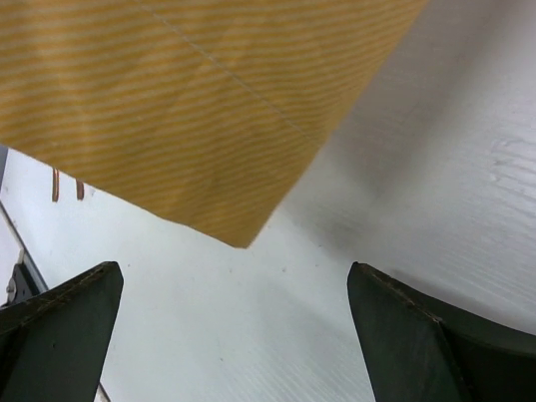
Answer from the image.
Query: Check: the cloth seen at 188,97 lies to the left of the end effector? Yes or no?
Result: yes
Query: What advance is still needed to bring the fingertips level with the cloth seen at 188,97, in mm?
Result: 8
